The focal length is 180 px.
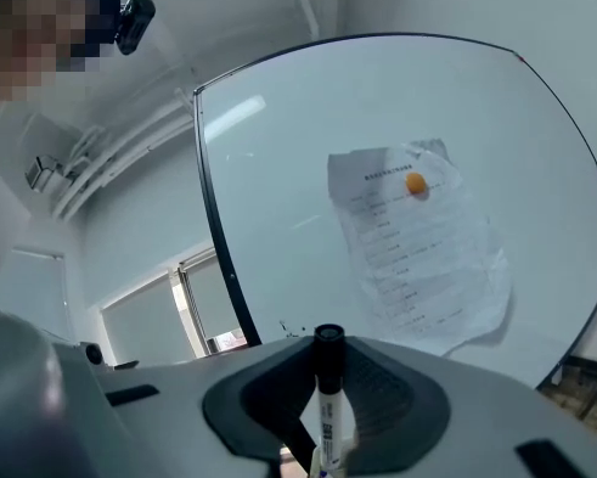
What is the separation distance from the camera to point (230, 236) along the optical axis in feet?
0.858

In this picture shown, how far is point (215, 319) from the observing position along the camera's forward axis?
53.07 inches

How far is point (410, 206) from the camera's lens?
0.217 m

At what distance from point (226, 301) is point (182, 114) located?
153.2 centimetres

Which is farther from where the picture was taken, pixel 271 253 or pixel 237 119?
pixel 237 119

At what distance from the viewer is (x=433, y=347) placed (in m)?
0.174

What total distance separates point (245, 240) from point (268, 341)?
14.0 cm

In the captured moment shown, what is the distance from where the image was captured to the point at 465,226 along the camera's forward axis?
19.3 centimetres

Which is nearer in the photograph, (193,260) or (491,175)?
(491,175)

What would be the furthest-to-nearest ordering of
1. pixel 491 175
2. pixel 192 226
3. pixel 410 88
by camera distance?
pixel 192 226, pixel 410 88, pixel 491 175

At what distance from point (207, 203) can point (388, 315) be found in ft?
1.011

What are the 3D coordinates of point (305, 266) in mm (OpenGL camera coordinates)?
(9, -36, -232)

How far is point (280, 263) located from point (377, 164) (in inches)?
7.48

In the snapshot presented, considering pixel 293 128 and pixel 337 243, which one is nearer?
pixel 337 243

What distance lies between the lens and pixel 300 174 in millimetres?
258

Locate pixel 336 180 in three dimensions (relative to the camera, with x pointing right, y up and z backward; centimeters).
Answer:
(4.5, 7.2, -21.8)

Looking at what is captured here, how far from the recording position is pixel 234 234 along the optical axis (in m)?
0.261

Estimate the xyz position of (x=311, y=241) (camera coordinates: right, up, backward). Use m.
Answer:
(0.017, -0.003, -0.237)

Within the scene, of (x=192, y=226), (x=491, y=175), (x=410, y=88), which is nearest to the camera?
(x=491, y=175)

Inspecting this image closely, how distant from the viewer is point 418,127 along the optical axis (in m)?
0.236

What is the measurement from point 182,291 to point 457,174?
1.807 meters

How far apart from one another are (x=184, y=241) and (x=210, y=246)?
8.89 inches

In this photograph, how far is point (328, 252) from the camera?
0.229 meters
